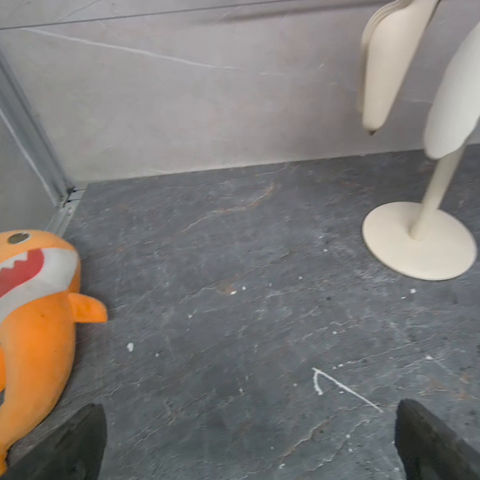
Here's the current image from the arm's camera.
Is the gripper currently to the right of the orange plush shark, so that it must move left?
yes
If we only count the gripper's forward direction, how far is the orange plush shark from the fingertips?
0.180 m
